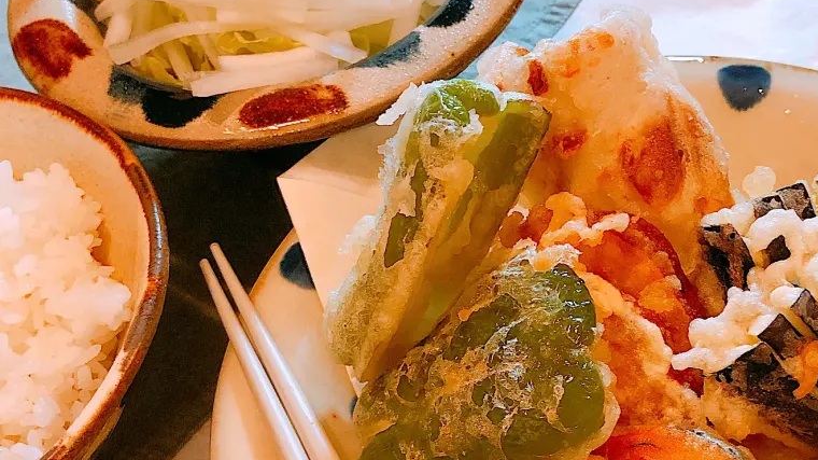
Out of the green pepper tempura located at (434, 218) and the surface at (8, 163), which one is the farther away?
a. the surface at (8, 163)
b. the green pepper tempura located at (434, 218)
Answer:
a
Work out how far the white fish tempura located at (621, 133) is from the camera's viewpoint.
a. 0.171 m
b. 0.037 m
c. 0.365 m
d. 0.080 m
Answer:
c
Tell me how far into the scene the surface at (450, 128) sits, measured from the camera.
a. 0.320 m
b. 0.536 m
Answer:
a
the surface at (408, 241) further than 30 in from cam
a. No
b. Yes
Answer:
a
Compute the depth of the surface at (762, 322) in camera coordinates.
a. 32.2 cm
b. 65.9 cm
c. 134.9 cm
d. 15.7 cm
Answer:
a
